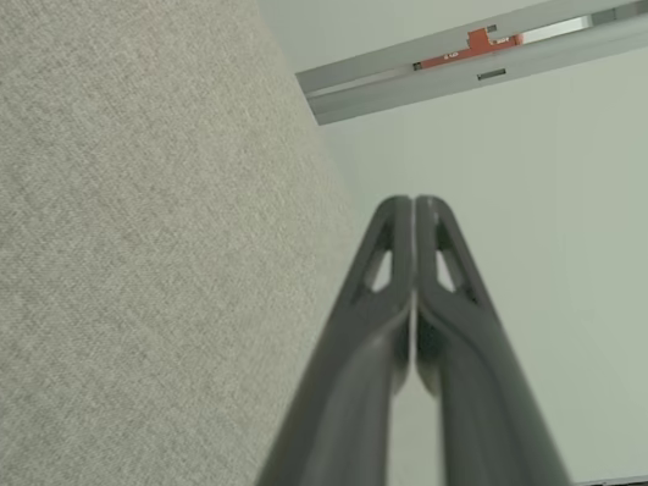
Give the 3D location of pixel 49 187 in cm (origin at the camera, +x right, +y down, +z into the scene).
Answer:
(-8.9, -1.9, 20.3)

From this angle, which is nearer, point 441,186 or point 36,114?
point 36,114

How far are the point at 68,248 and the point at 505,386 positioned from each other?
0.175 meters

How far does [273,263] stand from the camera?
32.9 cm

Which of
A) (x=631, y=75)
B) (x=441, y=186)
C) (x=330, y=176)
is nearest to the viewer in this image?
(x=330, y=176)

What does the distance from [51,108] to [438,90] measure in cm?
58.2

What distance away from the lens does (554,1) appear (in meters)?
0.625

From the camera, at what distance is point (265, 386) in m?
0.302

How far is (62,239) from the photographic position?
0.672 ft

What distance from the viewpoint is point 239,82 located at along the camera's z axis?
333mm

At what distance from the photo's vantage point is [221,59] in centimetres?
31.9

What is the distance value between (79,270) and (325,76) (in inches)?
22.86

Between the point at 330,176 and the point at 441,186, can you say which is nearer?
the point at 330,176

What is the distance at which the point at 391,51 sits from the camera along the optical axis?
2.302 ft

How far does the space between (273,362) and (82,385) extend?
0.392 ft

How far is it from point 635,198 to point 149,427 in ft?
2.359

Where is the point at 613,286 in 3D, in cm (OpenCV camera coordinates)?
(42.9, 6.6, 85.2)

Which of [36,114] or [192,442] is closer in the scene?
[36,114]

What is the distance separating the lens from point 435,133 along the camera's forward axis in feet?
2.459

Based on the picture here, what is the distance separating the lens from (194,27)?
29.9 centimetres

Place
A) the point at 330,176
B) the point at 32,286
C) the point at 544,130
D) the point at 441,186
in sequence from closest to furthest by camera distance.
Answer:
the point at 32,286 < the point at 330,176 < the point at 544,130 < the point at 441,186

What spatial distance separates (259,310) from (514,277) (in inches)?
25.51

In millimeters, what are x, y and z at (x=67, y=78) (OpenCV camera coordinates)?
(-90, -58, 216)
